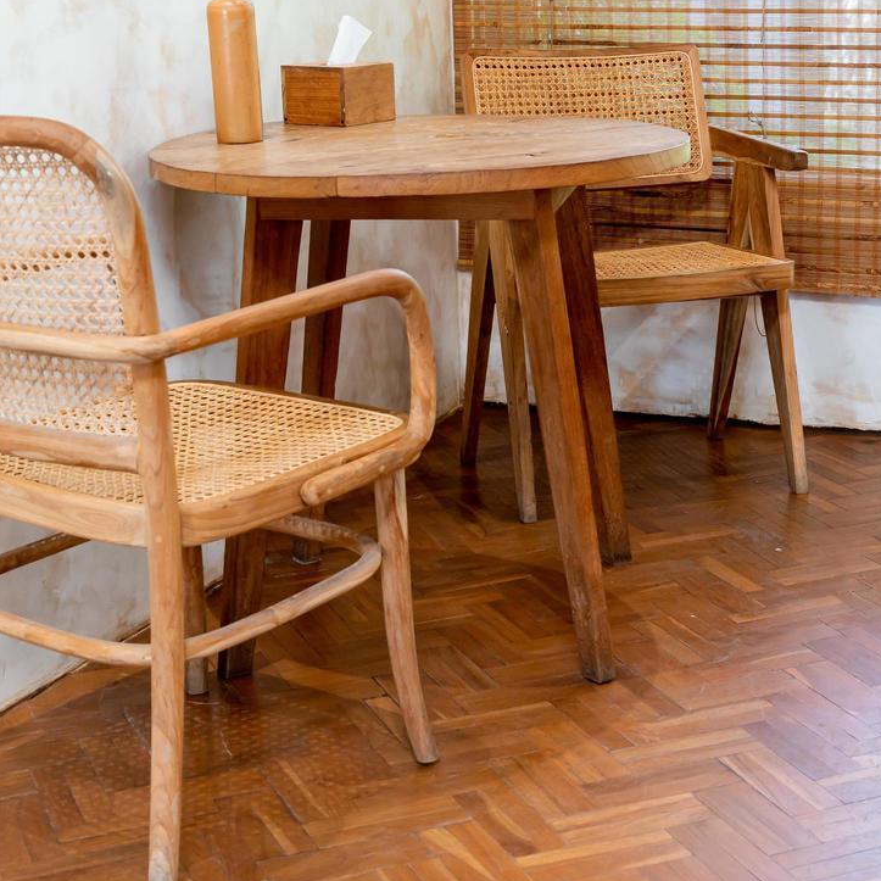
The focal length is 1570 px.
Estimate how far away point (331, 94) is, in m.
2.88
